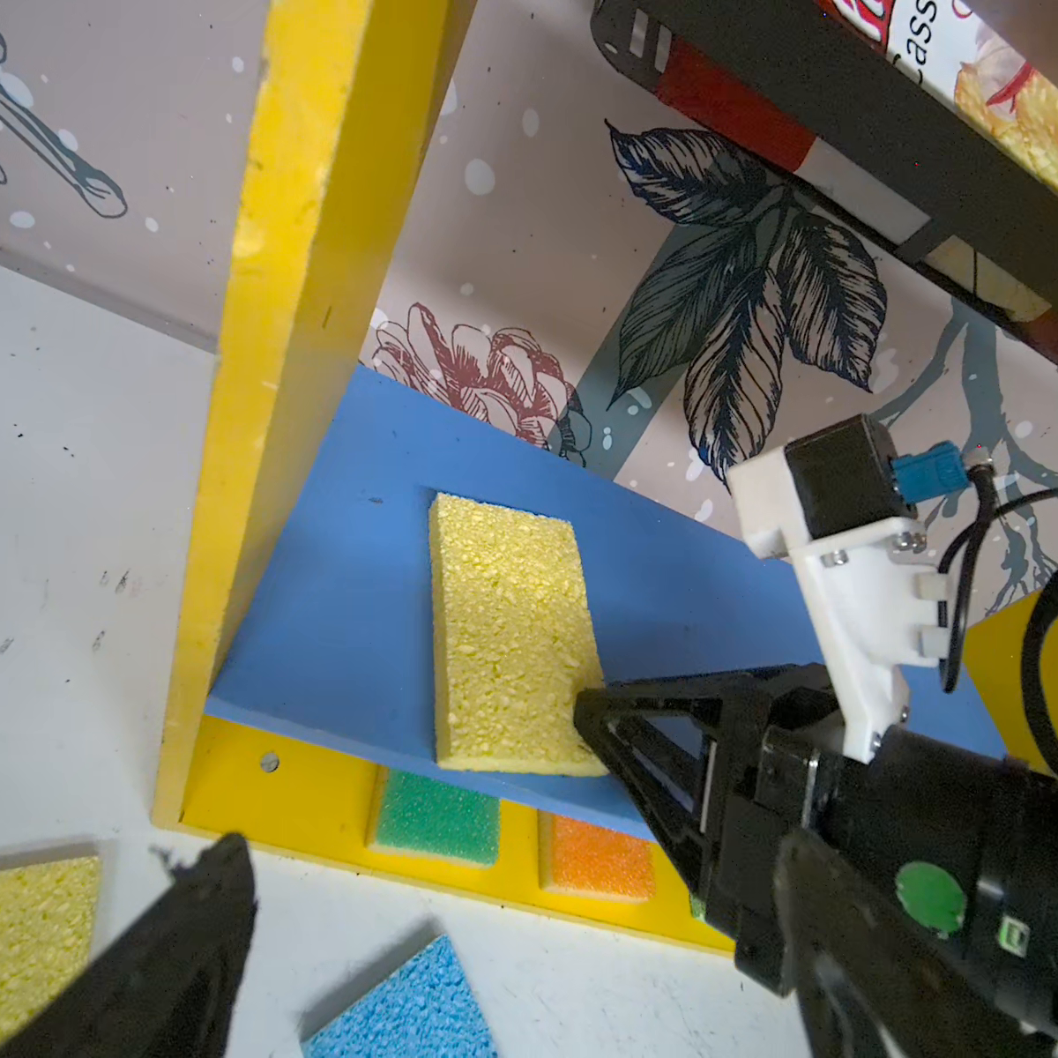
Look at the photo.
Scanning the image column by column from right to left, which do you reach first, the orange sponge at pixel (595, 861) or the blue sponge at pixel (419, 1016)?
The orange sponge.
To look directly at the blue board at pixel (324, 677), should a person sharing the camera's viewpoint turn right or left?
Left.
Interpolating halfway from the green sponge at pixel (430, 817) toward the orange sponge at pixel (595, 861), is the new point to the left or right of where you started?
Right.
